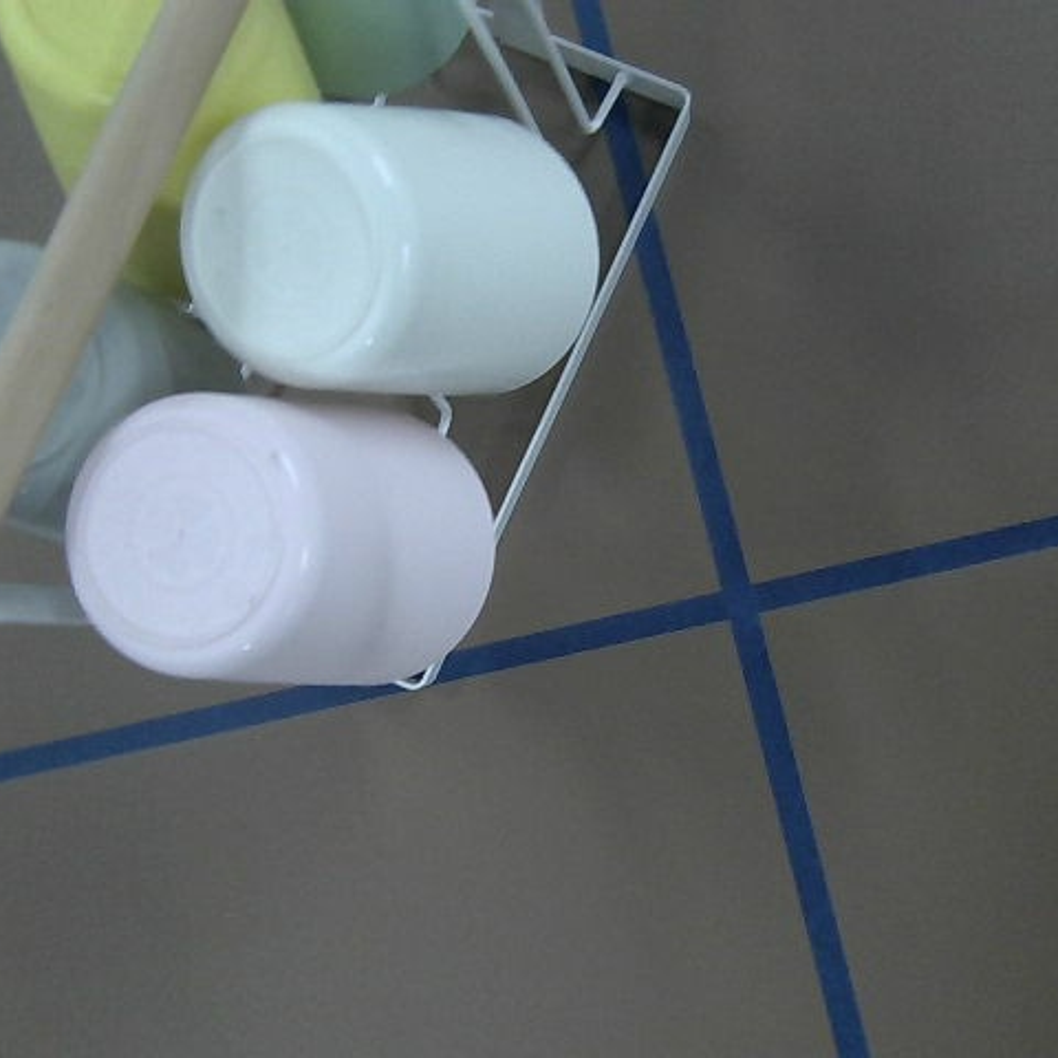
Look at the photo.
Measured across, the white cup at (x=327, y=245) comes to six centimetres.
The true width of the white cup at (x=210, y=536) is six centimetres.
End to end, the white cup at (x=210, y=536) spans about ten centimetres.
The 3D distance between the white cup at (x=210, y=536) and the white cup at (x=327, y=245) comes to six centimetres.
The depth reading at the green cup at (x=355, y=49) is twenty-eight centimetres.
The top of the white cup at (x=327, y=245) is sixteen centimetres above the table.
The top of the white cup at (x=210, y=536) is sixteen centimetres above the table.
